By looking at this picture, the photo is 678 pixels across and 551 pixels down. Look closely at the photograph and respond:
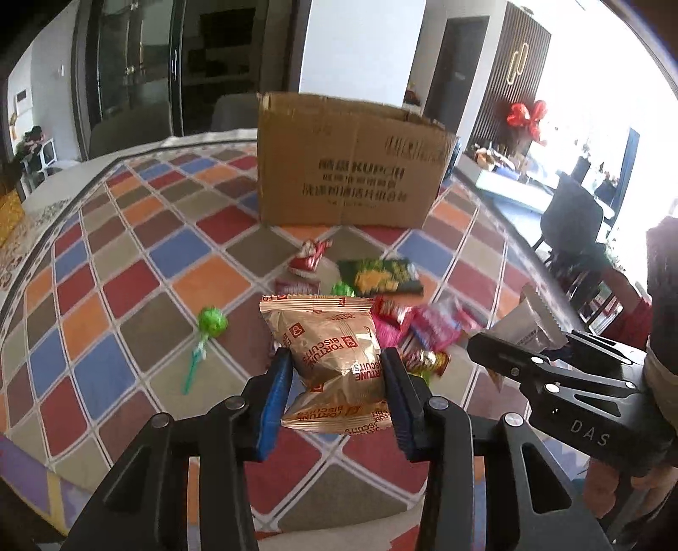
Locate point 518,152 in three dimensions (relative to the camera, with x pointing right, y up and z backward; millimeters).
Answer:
(1927, 1431, -1960)

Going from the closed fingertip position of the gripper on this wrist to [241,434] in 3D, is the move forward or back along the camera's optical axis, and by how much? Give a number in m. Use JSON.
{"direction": "back", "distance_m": 0.067}

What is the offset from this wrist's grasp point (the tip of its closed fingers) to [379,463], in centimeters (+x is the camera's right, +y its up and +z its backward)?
(3.2, -9.3, -2.7)

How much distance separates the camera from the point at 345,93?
3.688 feet

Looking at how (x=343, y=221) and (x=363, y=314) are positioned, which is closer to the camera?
(x=363, y=314)

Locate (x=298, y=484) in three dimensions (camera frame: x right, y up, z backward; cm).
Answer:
(-2.5, -13.5, -14.1)

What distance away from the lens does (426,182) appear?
29.5cm

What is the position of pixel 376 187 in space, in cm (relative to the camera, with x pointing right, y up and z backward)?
(4.9, 12.0, -29.4)

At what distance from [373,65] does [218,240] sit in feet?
4.540

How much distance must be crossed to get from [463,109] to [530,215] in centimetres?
143.3

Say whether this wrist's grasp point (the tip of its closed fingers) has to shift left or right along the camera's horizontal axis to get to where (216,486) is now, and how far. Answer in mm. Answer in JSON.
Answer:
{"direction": "left", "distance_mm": 27}

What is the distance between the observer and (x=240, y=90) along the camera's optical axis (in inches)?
89.75

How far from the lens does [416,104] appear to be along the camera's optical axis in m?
2.797

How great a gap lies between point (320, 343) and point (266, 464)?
0.382ft

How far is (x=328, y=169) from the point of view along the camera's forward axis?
0.267 metres

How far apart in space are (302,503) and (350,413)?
103mm

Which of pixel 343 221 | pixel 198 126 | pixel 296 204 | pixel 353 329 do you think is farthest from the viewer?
pixel 198 126

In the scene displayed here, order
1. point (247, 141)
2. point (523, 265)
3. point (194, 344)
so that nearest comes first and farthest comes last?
point (194, 344) → point (523, 265) → point (247, 141)

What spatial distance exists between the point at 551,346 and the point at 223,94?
351.9 centimetres

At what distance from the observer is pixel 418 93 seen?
2.759 metres

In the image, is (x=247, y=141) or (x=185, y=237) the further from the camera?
(x=247, y=141)

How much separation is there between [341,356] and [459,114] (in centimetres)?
321.9

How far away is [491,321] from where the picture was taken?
26.6 centimetres

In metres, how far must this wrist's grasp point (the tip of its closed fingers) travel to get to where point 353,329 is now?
0.023

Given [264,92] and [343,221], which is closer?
[343,221]

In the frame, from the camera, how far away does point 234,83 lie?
2191 mm

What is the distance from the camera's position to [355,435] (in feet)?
0.566
